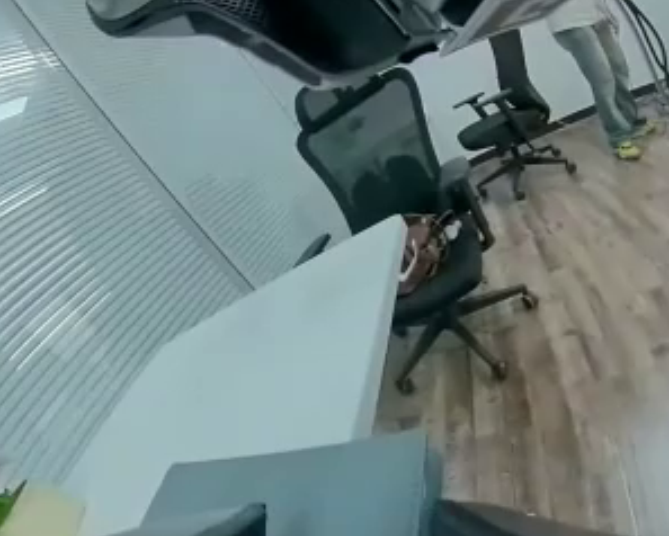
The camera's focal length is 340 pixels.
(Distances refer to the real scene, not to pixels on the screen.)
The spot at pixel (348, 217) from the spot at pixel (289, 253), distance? Approx. 29.7 cm.
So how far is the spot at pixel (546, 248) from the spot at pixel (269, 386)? Approx. 159.7 cm.
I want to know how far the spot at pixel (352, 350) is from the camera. Approx. 24.8 cm.
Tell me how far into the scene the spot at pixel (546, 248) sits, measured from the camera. Approx. 146.1 cm.
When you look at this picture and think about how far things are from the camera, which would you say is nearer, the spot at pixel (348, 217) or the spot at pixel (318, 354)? The spot at pixel (318, 354).
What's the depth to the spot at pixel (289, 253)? Approx. 129.2 cm.
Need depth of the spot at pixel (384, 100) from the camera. Approx. 117.6 cm.
